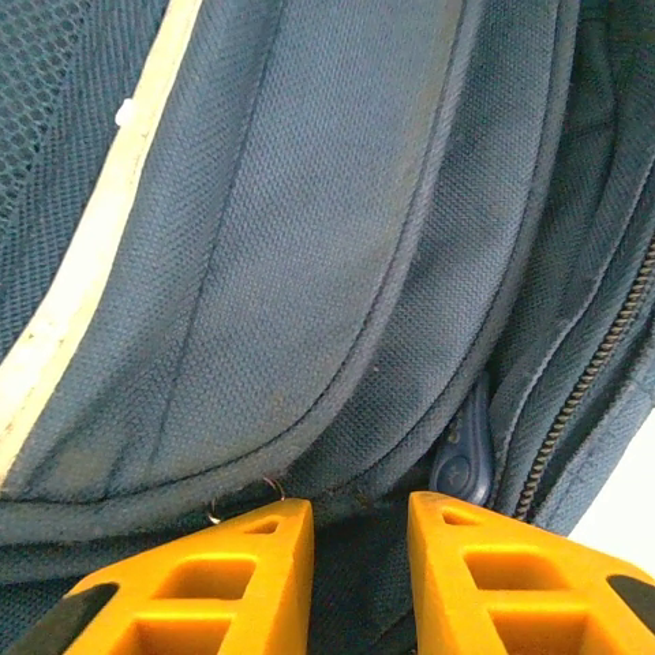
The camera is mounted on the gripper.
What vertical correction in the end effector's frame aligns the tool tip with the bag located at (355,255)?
up 4.5 cm

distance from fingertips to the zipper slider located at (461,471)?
2.0 cm

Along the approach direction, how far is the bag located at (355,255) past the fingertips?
1.1 cm

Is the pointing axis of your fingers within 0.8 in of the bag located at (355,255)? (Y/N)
N

